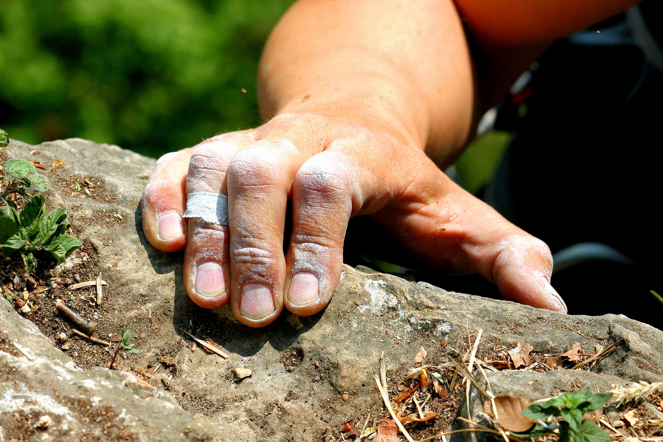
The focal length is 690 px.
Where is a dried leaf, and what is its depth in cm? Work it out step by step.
Pixel: (510, 413)
Edge pixels: (487, 400), (532, 425)
Size in pixels = √((532 - 487)² + (425 - 400)²) = 51 px
Actual size ≈ 1.9 cm
Depth = focal length × actual size / size in pixels = 690 × 1.9 / 51 = 25.7 cm
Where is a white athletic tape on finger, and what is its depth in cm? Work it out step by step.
Pixel: (207, 207)
Edge pixels: (186, 202), (227, 212)
Size in pixels = √((227 - 186)² + (212 - 202)²) = 42 px
Actual size ≈ 1.9 cm
Depth = focal length × actual size / size in pixels = 690 × 1.9 / 42 = 31.2 cm
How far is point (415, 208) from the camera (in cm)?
36.1
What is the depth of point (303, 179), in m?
0.295
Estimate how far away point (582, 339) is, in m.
0.292
